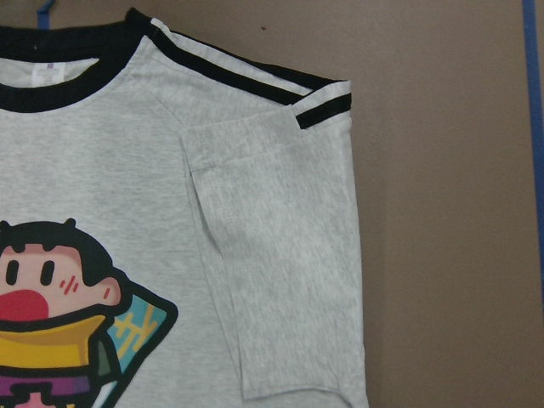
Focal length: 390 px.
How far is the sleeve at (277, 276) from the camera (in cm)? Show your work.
True span ≈ 20.7 cm
Opposite edges: (265, 113), (286, 392)
Span in pixels = √((286 − 265)² + (392 − 113)²) = 280 px
Depth = focal length × true span ÷ span in pixels = 390 × 20.7 ÷ 280 = 28.8 cm
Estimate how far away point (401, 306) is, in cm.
29.2
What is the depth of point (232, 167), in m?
0.30
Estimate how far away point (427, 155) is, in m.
0.31
